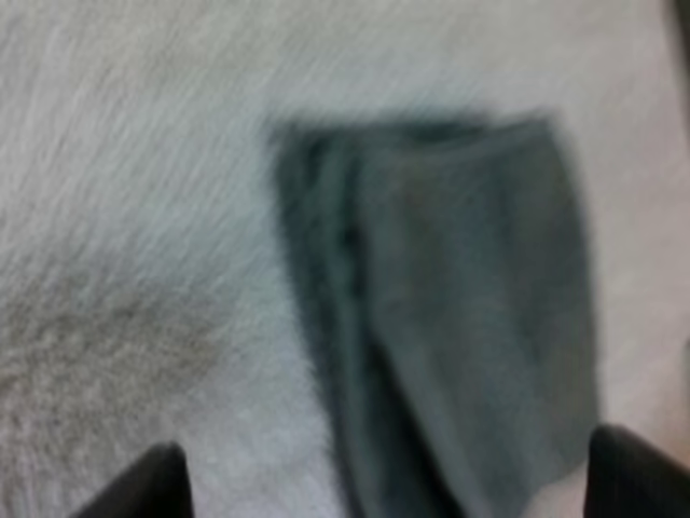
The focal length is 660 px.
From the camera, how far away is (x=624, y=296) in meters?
0.390

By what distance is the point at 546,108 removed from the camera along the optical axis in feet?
1.119

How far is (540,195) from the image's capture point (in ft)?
1.074

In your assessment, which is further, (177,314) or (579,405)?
(579,405)

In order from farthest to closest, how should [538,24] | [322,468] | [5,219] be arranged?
[538,24]
[322,468]
[5,219]

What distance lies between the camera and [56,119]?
6.86 inches

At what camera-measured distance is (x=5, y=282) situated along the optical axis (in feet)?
0.538

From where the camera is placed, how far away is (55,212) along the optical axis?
17.3 cm

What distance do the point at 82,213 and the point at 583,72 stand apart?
0.297 meters

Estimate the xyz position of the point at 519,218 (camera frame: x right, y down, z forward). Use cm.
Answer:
(7.6, -2.5, 31.2)

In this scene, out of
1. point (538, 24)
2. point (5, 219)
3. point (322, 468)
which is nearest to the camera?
point (5, 219)

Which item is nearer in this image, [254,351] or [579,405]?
[254,351]

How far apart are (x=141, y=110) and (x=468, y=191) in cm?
14.6

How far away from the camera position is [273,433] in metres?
0.216

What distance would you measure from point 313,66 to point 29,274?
0.120 m

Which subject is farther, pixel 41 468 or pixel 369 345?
pixel 369 345

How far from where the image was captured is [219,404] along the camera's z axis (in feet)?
0.667

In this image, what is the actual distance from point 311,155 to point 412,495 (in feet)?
0.436

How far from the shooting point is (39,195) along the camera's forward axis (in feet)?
0.559

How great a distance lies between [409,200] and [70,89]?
12.7cm

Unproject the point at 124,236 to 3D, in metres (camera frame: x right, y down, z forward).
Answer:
(-0.066, -0.010, 0.186)

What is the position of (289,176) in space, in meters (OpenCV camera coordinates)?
(-0.024, -0.032, 0.225)

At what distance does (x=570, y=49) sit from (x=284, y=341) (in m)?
0.250
